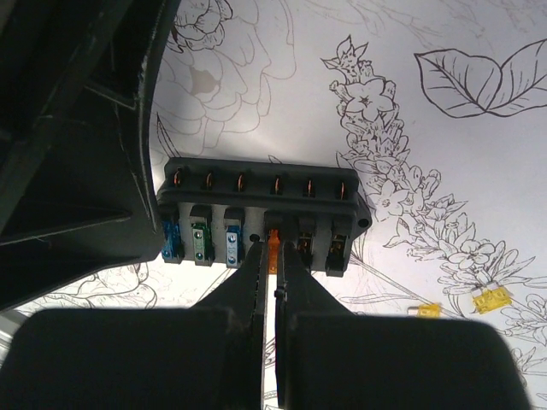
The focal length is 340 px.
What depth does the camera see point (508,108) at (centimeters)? 14.3 centimeters
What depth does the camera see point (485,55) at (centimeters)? 13.3 centimeters
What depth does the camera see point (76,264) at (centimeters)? 11.1 centimeters
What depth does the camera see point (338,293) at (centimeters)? 20.8 centimeters
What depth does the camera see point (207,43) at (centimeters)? 13.9 centimeters
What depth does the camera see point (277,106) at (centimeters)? 15.0 centimeters
